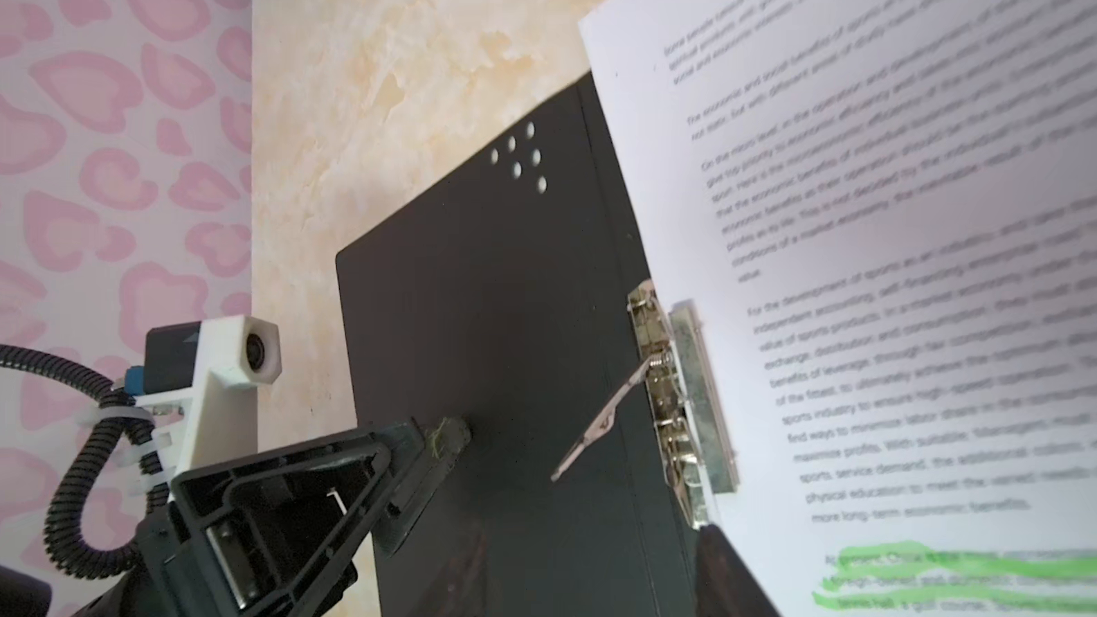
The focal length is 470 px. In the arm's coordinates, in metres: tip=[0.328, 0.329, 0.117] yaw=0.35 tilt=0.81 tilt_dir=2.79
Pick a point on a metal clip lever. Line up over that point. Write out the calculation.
Metal clip lever: at (603, 422)
Where the gripper would land: (752, 433)
Error right in the picture ≈ -0.070 m
Error up in the picture ≈ -0.006 m (measured in the arm's xy plane; from this camera angle, the point appears above the landing spot)
Picture right, in the arm's axes = (cos(yaw), sin(yaw)) = (cos(0.35), sin(0.35)) = (0.939, 0.343)
Picture up, in the arm's axes = (-sin(yaw), cos(yaw)) = (-0.343, 0.939)
Move = error right * picture right + error up * picture up = -0.070 * (0.939, 0.343) + (-0.006) * (-0.343, 0.939) = (-0.064, -0.030) m
Target = tip + move = (0.328, 0.329) + (-0.064, -0.030) = (0.264, 0.299) m
Length of the move = sqrt((-0.064)^2 + (-0.030)^2) = 0.071 m
Already lined up (within 0.02 m)? 0.071 >= 0.02, so no
